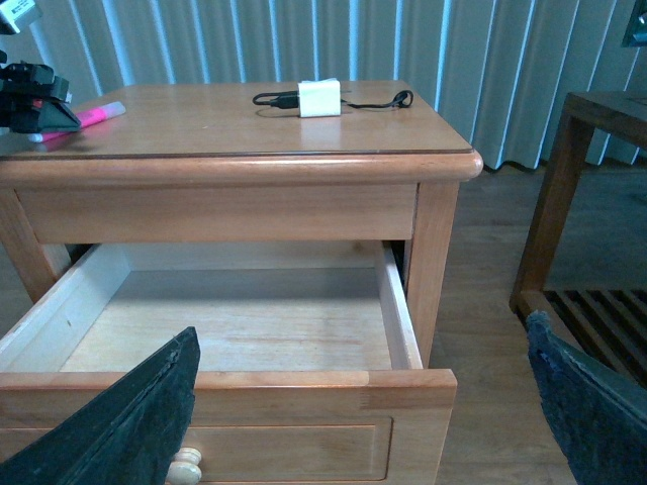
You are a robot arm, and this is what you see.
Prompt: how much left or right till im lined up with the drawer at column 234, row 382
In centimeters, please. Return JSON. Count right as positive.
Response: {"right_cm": -6.5}

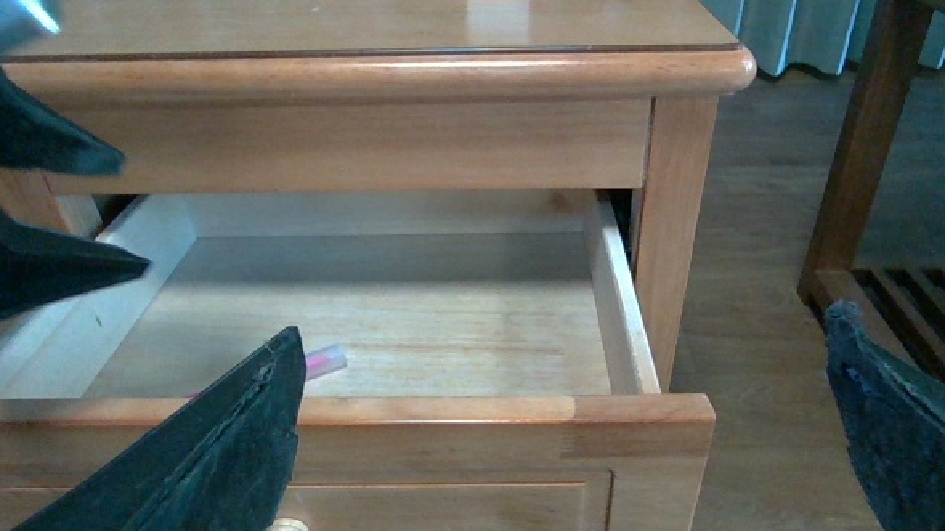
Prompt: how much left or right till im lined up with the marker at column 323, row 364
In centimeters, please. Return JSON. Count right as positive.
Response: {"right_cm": -12.4}

